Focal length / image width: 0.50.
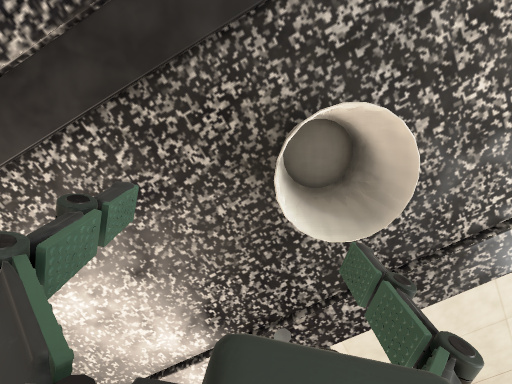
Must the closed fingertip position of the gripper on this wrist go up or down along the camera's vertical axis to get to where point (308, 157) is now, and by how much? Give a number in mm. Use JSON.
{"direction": "up", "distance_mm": 61}

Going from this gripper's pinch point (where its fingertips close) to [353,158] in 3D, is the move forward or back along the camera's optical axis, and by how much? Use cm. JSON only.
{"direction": "forward", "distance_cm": 10.3}

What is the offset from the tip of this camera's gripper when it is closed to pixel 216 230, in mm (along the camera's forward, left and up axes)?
(134, 39, -19)

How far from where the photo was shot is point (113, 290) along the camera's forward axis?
0.329 m

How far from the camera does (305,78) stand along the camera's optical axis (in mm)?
253

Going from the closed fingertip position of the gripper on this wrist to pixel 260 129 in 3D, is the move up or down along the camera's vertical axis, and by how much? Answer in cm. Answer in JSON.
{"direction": "up", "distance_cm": 8.8}

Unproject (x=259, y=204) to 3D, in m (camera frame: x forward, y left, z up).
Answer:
(0.295, -0.004, -0.014)

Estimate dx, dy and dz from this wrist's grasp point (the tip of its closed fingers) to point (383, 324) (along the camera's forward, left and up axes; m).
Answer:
(-0.042, -0.068, -0.039)

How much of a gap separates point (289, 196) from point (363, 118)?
87 millimetres

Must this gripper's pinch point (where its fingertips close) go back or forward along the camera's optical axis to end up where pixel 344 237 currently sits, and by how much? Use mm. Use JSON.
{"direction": "forward", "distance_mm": 42}

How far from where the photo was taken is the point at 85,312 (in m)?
0.339

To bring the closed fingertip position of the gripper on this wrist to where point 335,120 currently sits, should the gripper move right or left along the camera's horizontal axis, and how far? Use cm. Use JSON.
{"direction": "right", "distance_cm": 8.4}

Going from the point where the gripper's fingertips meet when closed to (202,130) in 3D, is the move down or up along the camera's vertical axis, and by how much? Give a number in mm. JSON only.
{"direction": "up", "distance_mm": 87}

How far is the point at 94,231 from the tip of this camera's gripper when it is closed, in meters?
0.084

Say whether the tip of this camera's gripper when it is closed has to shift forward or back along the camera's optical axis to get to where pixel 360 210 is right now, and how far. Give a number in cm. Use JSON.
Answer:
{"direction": "forward", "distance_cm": 6.2}

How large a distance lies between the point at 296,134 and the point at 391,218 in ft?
0.388

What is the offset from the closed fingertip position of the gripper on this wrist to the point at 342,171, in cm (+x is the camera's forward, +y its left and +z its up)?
(11.0, -9.8, 4.7)

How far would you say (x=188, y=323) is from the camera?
0.349 m

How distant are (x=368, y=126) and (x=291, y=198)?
0.088m

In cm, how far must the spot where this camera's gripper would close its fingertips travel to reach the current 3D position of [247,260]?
15.9
